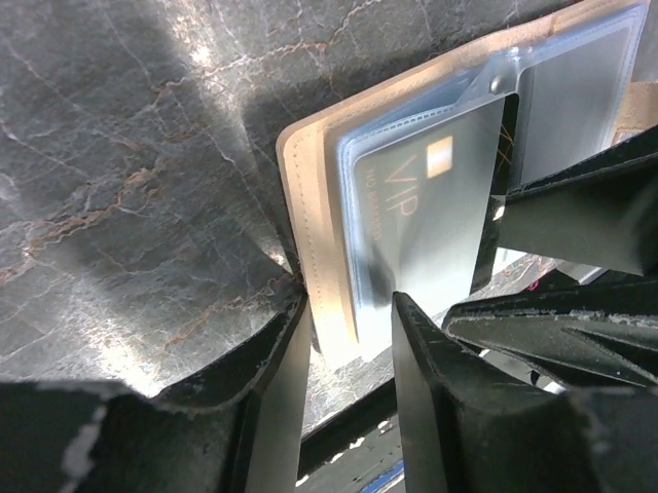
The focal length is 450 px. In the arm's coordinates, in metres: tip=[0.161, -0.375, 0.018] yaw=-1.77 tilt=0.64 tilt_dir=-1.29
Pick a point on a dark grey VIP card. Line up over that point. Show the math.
Dark grey VIP card: at (424, 179)
Going straight down, the gripper lands at: (350, 303)
Offset right in the picture ≈ 0.022 m
Offset up in the picture ≈ 0.042 m
Picture right, in the arm's axes = (cos(yaw), sin(yaw)) = (cos(-1.77), sin(-1.77)) = (-0.198, -0.980)
Picture up, in the arm's axes = (-sin(yaw), cos(yaw)) = (0.980, -0.198)
Move = offset right × picture right + offset up × picture up = 0.022 × (-0.198, -0.980) + 0.042 × (0.980, -0.198) = (0.037, -0.030) m
New position = tip + move = (0.161, -0.375) + (0.037, -0.030) = (0.198, -0.405) m
Length of the move = √(0.037² + (-0.030)²) = 0.048 m
Lined up before moving (within 0.02 m)? 0.048 ≥ 0.02, so no
